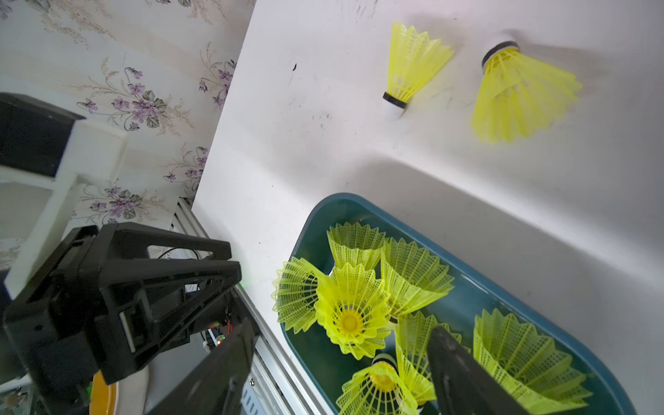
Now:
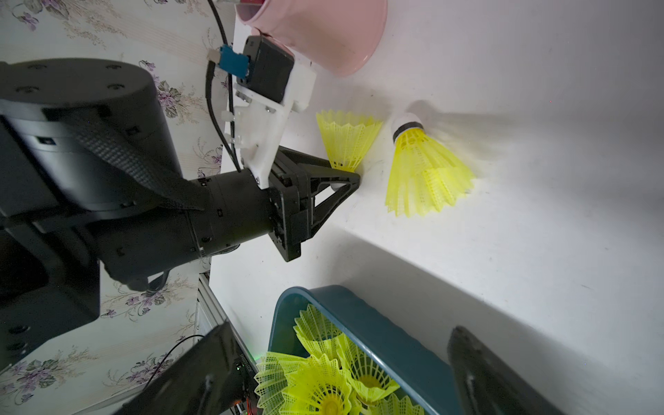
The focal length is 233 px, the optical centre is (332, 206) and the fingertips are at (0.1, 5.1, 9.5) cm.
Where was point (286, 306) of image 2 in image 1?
[326, 212]
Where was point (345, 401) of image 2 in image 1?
[368, 315]
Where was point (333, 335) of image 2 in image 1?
[374, 248]
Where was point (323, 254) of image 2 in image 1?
[355, 180]
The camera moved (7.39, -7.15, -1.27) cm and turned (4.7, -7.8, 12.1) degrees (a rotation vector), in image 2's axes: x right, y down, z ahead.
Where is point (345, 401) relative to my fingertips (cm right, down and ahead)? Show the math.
Same point in image 1: (368, 315)
Lens distortion: small
With the camera's turn undone = (368, 315) rotated by (-4.7, 7.8, -12.1) degrees = (430, 330)
Shift in x = 430 − 345 = 85 px
Pixels from centre = 430 − 332 = 98 px
Depth = (focal length × move right − pixels from centre × move ahead) / shift = (233 × 7.39 − 98 × (-1.27)) / 85 = (1721.87 − (-124.46)) / 85 = 1846.33 / 85 = 21.7 cm
Right of the camera ≈ 1.2 cm
Down from the camera ≈ 17.0 cm
Offset = (right, down, depth) − fingertips = (1.2, 17.0, 21.7) − (0.1, 5.1, 9.5) = (1.1, 11.9, 12.2) cm
If I closed now, would that point be between the fingertips? no
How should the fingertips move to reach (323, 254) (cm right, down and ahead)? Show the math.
Same point in image 1: (355, 180)
Lens distortion: small, but non-square pixels can throw off triangulation
Depth by eye ≈ 28.9 cm
Right of the camera ≈ -1.1 cm
Down from the camera ≈ 5.5 cm
Offset = (right, down, depth) − fingertips = (-1.1, 5.5, 28.9) − (0.1, 5.1, 9.5) = (-1.2, 0.4, 19.4) cm
If I closed now, would that point be between the fingertips? no
